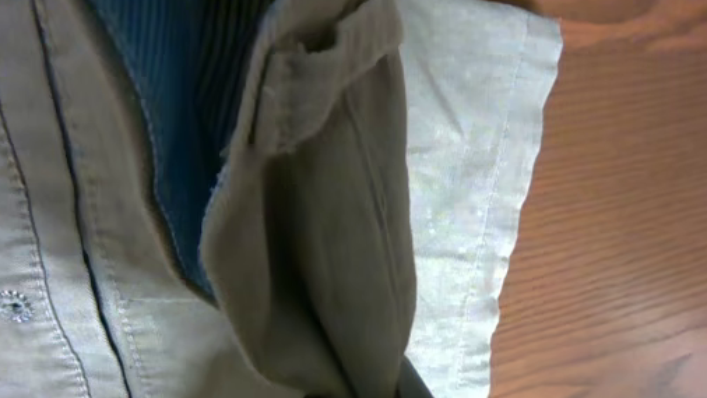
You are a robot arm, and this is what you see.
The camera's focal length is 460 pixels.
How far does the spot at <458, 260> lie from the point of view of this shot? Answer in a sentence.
The camera is 20.6 cm from the spot at <458, 260>.
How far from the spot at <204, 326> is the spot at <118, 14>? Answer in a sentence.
My estimate is 11.3 cm.
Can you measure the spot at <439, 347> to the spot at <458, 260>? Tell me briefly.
approx 4.4 cm
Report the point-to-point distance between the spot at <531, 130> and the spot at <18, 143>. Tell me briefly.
Approximately 19.8 cm.
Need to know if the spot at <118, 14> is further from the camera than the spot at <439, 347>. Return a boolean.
False
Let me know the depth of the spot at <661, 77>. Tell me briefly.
Maybe 21.9 cm.
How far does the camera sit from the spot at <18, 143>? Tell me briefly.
Roughly 15.2 cm from the viewpoint.
